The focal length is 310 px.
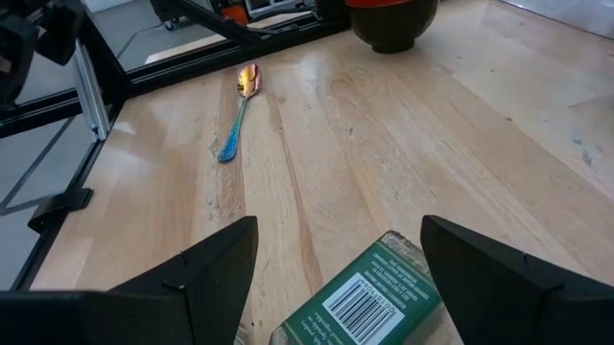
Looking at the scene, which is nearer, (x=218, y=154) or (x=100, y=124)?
(x=218, y=154)

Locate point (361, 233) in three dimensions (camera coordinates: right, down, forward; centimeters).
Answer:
(3.6, 4.1, 21.5)

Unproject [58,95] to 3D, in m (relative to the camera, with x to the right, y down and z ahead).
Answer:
(-0.404, -0.127, 0.495)

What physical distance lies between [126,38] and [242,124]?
3909mm

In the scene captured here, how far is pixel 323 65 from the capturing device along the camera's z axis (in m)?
0.415

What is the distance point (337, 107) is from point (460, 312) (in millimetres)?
274

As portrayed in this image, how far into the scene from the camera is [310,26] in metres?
0.478

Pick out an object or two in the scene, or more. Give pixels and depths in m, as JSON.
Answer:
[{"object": "green pack", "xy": [369, 293], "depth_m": 0.140}]

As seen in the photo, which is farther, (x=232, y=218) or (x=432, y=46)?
(x=432, y=46)

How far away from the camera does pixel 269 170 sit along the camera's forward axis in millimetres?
285

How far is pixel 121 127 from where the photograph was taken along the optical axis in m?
0.419

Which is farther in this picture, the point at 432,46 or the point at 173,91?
the point at 173,91

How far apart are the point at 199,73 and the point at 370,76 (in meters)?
0.275

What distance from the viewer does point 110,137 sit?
1.334ft

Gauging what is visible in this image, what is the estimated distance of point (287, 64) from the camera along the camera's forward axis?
1.458 feet

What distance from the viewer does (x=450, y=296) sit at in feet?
0.290

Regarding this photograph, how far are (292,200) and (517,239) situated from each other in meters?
0.155

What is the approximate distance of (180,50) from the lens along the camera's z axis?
56.3 cm
